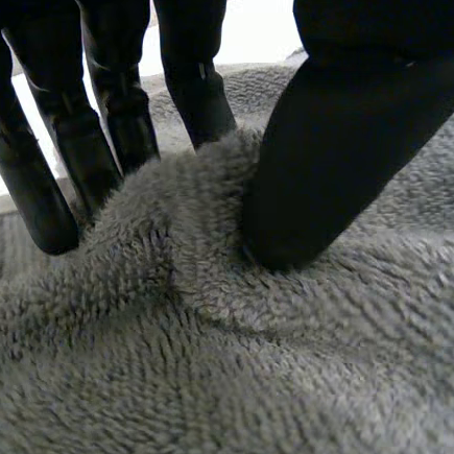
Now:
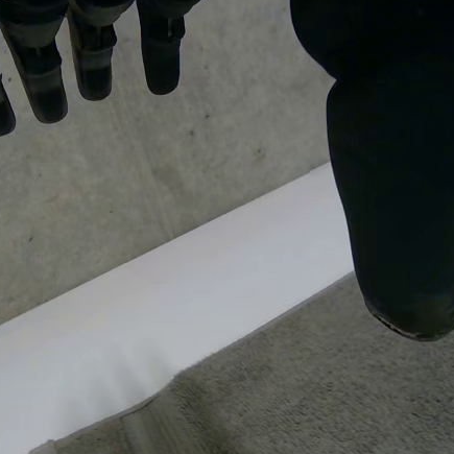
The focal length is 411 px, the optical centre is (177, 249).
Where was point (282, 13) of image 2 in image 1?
out of view
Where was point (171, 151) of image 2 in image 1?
out of view
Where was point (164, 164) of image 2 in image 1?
out of view
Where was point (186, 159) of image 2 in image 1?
out of view
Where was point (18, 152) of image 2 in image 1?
out of view
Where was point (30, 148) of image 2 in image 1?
out of view
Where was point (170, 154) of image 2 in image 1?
out of view
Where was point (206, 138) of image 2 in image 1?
out of view
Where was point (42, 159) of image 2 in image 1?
out of view
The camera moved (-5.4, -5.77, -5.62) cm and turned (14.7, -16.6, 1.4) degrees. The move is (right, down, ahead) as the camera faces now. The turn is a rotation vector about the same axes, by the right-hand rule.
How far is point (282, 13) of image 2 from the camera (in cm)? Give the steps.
Match in image 1: out of view, so can't triangulate
Depth ≈ 70.6 cm
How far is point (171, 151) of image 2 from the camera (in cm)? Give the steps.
Match in image 1: out of view, so can't triangulate
Depth ≈ 67.9 cm
